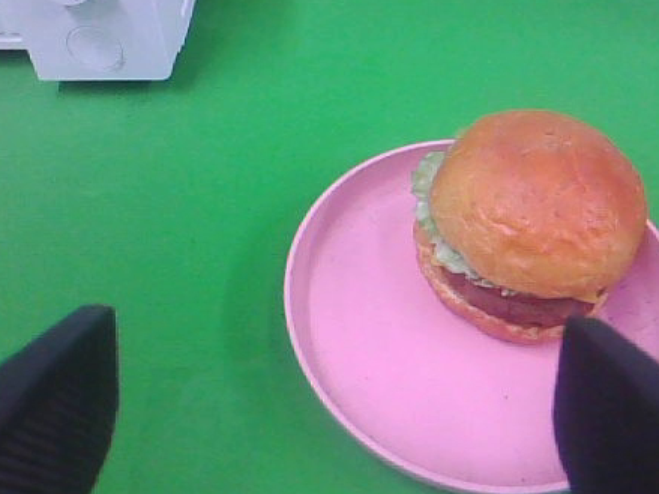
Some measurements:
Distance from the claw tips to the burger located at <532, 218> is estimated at 22.7 centimeters.
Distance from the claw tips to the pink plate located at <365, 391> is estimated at 26.7 centimeters.
